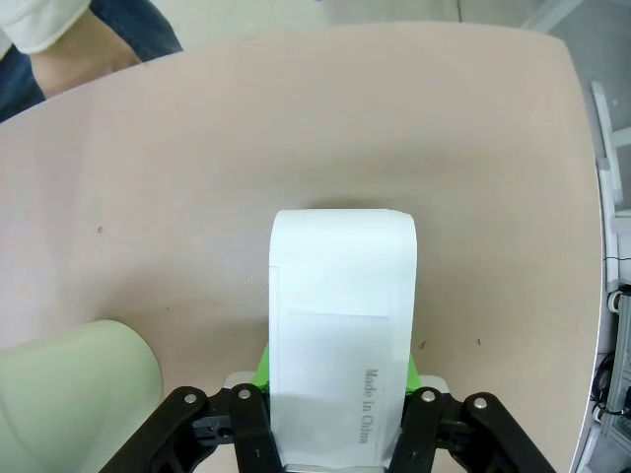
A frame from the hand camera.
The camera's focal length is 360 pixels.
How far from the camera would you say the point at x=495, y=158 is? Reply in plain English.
Approximately 15.7 cm.
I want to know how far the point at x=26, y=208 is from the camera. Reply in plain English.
20.8 cm, roughly.
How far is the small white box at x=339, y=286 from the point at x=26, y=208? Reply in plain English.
It comes to 24.6 cm.
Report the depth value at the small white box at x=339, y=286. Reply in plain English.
About 10.4 cm.
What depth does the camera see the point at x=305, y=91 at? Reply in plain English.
17.0 cm, roughly.
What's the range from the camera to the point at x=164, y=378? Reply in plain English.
Somewhere near 19.3 cm.
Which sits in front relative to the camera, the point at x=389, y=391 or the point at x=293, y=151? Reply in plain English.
The point at x=389, y=391, it seems.
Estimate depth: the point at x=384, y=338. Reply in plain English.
The point at x=384, y=338 sits about 10.2 cm away.
